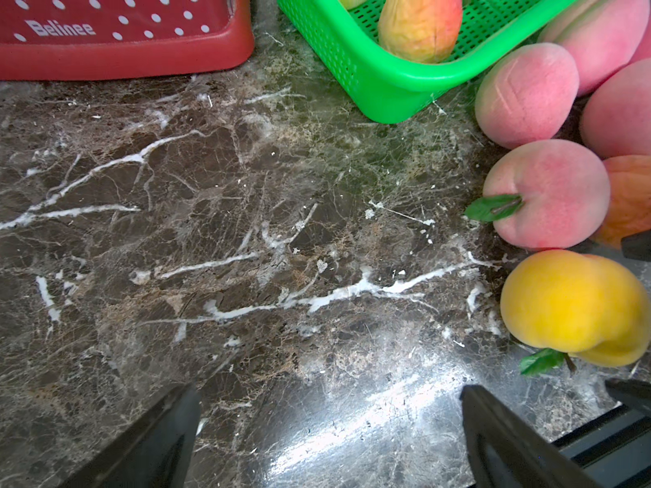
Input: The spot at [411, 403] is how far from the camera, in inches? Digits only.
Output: 8.8
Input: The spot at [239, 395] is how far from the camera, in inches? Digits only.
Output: 8.5
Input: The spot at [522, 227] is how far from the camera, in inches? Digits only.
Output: 8.4
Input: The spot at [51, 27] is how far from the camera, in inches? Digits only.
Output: 8.2
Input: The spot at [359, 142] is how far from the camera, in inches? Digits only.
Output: 10.5
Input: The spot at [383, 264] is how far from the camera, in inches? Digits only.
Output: 9.6
